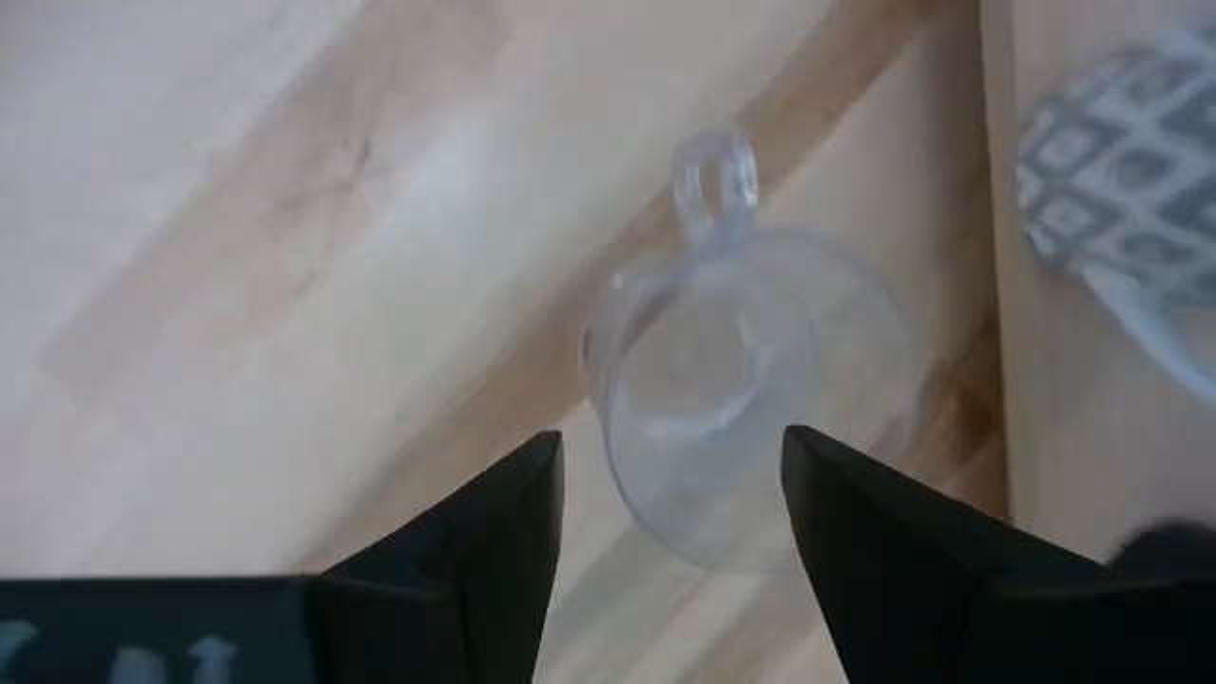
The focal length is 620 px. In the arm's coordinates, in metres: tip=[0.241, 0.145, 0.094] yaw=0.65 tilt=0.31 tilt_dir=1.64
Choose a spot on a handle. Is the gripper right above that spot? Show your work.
Handle: pixel (1129, 301)
Going straight down, the gripper lands at: (593, 378)
Error right in the image ≈ 0.163 m
Error up in the image ≈ 0.026 m
Image right, in the arm's axes = (cos(yaw), sin(yaw)) = (cos(0.65), sin(0.65)) = (0.796, 0.605)
Image up, in the arm's axes = (-sin(yaw), cos(yaw)) = (-0.605, 0.796)
Move = error right · image right + error up · image up = 0.163 · (0.796, 0.605) + 0.026 · (-0.605, 0.796) = (0.114, 0.119) m
Target = tip + move = (0.241, 0.145) + (0.114, 0.119) = (0.355, 0.264) m
Distance to move = √(0.114² + 0.119²) = 0.165 m
Lined up (within 0.02 m)? 0.165 ≥ 0.02, so no
